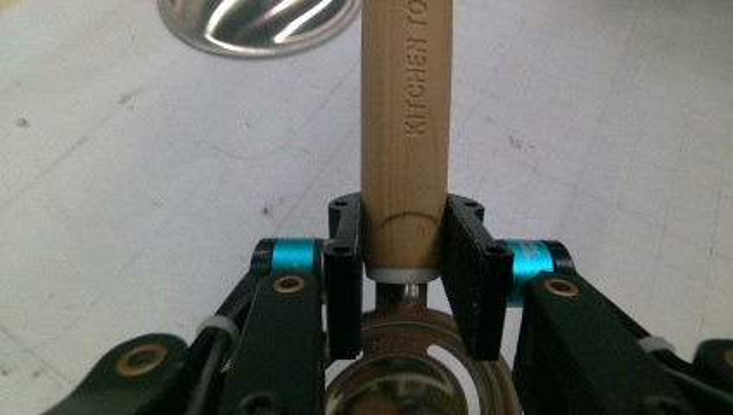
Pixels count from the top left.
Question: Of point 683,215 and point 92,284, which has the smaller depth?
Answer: point 92,284

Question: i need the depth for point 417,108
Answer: 3.5 inches

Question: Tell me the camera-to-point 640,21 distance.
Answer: 10.9 inches

